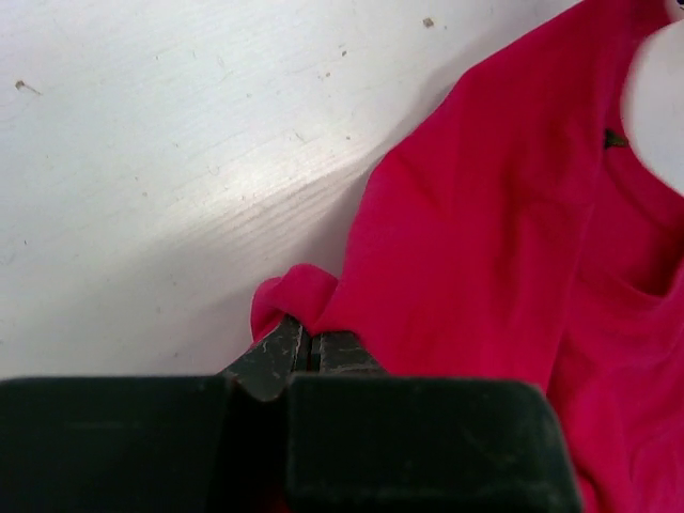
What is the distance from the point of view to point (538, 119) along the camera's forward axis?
0.239 m

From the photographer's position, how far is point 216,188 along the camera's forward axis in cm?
20.6

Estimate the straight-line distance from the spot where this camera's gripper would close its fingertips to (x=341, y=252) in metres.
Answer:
0.078

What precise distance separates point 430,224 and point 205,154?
0.381 feet

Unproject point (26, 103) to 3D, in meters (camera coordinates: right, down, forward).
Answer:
(-0.136, -0.069, 0.183)

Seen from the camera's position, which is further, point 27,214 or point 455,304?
point 455,304

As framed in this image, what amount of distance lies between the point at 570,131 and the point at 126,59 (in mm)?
237

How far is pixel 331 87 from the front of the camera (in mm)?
221

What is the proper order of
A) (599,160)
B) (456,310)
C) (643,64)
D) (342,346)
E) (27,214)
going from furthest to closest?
1. (643,64)
2. (599,160)
3. (456,310)
4. (27,214)
5. (342,346)

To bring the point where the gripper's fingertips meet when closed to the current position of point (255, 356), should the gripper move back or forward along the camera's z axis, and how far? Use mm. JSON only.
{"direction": "back", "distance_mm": 58}

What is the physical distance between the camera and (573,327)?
0.805 feet

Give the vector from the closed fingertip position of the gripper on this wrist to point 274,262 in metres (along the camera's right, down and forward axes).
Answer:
(-0.025, -0.016, 0.065)

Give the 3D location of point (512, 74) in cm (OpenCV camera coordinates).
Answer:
(10.0, -10.4, 23.3)

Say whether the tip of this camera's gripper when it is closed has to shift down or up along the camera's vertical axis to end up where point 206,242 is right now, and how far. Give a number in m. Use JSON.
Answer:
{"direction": "up", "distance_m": 0.026}

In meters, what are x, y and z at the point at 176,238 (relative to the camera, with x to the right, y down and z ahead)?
(-0.075, -0.010, 0.201)

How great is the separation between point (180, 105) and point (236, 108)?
27 millimetres

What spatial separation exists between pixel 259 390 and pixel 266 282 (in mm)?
137

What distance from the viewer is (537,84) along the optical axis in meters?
0.238

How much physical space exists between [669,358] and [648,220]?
0.293 ft

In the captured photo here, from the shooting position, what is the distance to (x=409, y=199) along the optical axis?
20.6cm

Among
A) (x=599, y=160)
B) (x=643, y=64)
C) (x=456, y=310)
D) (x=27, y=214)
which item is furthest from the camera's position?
(x=643, y=64)

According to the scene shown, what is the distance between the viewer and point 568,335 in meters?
0.243

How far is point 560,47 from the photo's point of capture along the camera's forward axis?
239 millimetres

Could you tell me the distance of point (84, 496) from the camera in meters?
0.029

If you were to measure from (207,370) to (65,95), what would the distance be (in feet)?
0.468

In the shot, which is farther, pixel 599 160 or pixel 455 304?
pixel 599 160
